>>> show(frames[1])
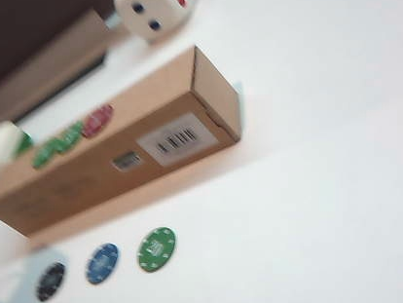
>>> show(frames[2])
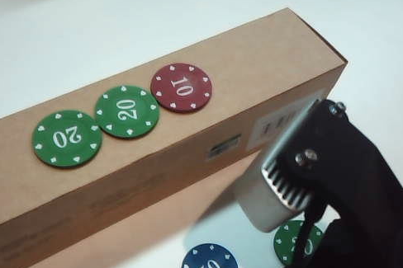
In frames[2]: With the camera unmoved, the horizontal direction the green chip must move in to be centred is right.
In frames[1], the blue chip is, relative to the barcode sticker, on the left.
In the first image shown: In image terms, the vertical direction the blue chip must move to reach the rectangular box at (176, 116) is up.
